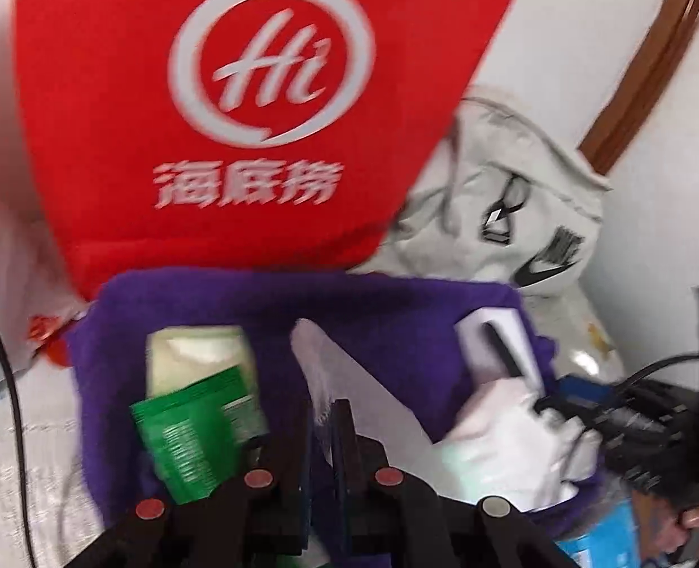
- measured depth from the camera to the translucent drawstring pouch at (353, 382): 16 centimeters
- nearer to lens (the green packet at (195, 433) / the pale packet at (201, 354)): the green packet
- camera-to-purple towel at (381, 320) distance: 25 centimeters
